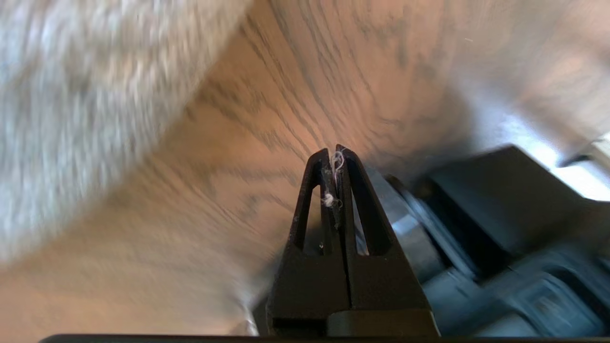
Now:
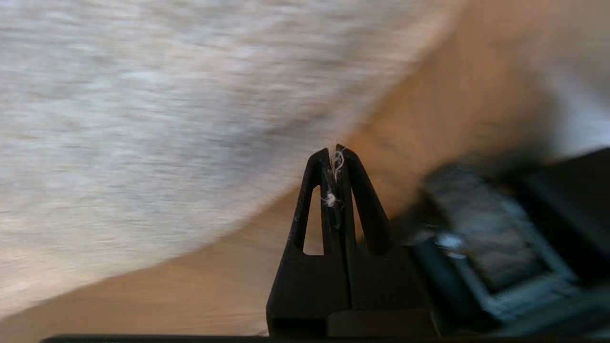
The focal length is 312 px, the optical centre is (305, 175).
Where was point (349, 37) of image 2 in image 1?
[199, 18]
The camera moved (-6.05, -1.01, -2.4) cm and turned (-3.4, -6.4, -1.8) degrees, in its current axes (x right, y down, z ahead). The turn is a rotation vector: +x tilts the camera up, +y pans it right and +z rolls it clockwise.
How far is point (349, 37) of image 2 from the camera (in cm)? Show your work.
Same point in image 1: (199, 18)
Lens distortion: small
With the camera's turn undone = (199, 18) rotated by (3.4, 6.4, 1.8) degrees = (239, -3)
Disparity in x = 239 - 349 = -110 px
Pixels from centre = 239 - 305 = -66 px
Depth = (focal length * move right - pixels from centre * move ahead) / disparity = (312 * (-6.05) - (-66) * (-2.4)) / (-110) = (-1887.6 - 158.4) / (-110) = -2046 / (-110) = 18.6 cm
